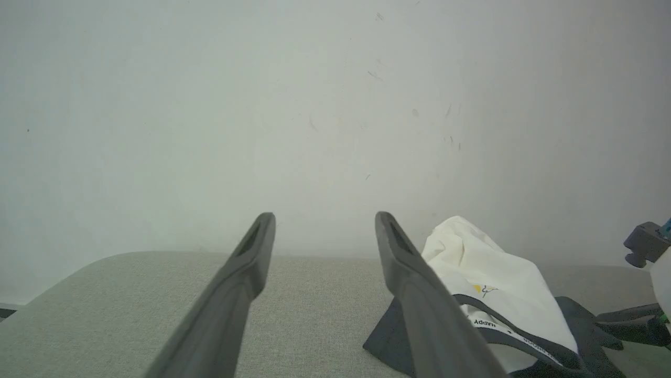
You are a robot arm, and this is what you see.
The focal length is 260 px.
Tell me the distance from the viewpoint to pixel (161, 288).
36.4 cm
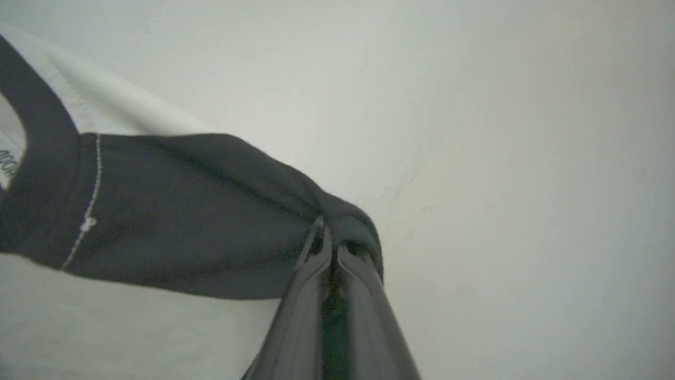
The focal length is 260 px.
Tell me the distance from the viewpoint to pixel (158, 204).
17.2 cm
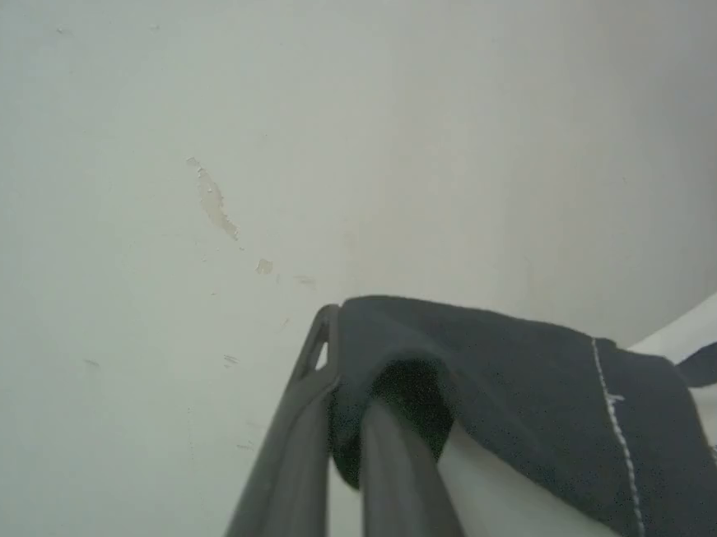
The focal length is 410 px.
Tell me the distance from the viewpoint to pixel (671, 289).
54.7 cm
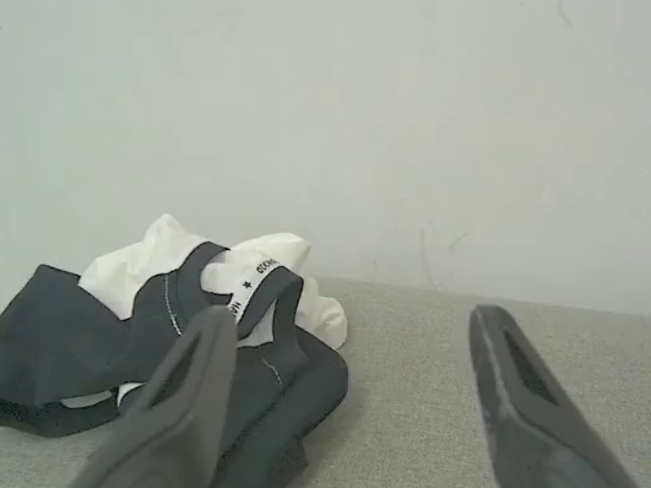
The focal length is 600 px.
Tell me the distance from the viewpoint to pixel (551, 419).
7.7 cm
